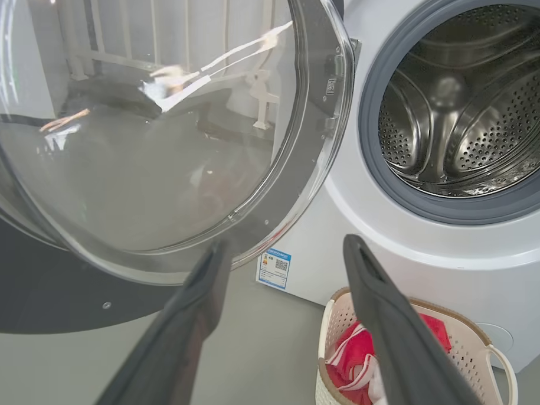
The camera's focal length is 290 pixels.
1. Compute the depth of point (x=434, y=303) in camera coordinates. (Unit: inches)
About 19.1 inches.
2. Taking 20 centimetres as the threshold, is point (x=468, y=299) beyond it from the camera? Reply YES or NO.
YES.
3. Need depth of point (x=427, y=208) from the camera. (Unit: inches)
About 16.8 inches.
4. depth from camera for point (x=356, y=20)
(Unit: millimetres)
About 335 millimetres.
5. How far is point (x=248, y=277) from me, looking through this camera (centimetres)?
About 65.4 centimetres.
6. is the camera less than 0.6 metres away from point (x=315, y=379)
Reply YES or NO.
YES.
